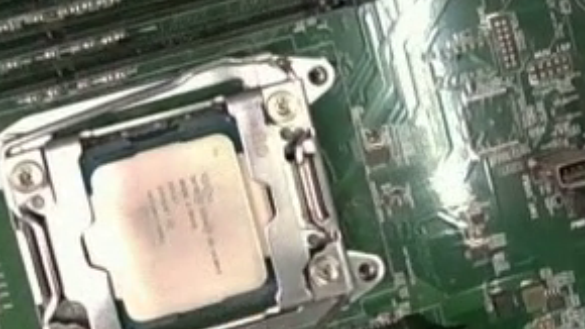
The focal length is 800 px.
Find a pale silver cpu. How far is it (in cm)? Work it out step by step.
Location: (170, 204)
Endpoints: (27, 262), (325, 180)
Size in the image = sqrt((325 - 27)**2 + (262 - 180)**2) = 309 px
Real size ~ 8.1 cm
Depth = focal length * real size / size in the image = 800 * 8.1 / 309 = 21.0 cm
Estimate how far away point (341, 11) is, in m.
0.220
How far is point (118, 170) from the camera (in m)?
0.207
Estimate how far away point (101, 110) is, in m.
0.210
